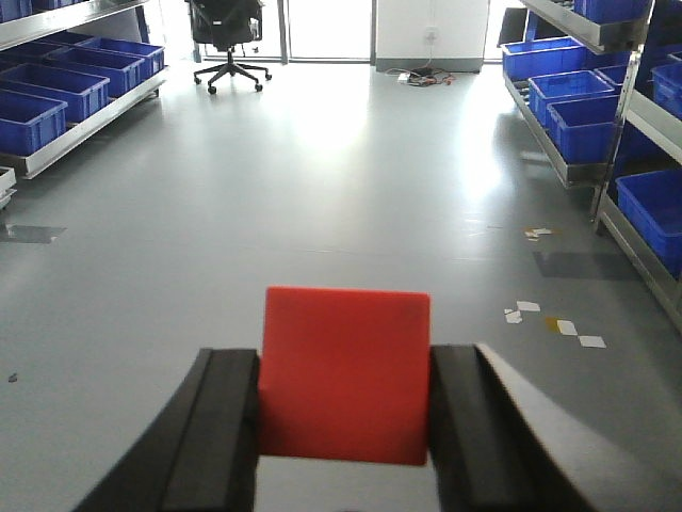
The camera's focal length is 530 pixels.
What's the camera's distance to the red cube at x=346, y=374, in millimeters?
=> about 105 millimeters
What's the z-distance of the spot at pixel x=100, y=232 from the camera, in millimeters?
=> about 2194 millimeters
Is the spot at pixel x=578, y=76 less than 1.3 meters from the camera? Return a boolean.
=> false
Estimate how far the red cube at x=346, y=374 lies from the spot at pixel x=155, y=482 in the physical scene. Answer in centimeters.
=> about 4.1 centimeters
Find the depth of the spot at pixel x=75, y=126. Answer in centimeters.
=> about 267.7 centimeters
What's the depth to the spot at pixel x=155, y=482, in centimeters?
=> about 7.4 centimeters
